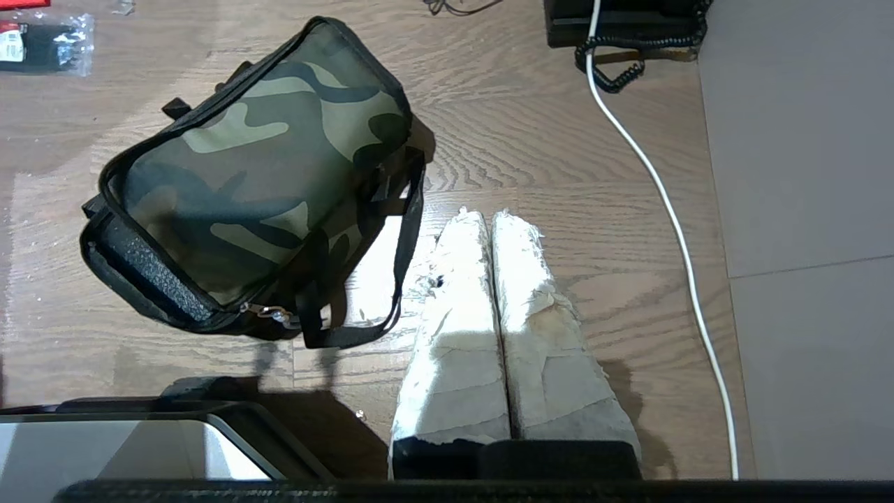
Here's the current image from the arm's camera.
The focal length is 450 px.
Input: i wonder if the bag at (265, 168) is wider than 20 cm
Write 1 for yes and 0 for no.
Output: 1
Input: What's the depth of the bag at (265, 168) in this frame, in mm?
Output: 483 mm
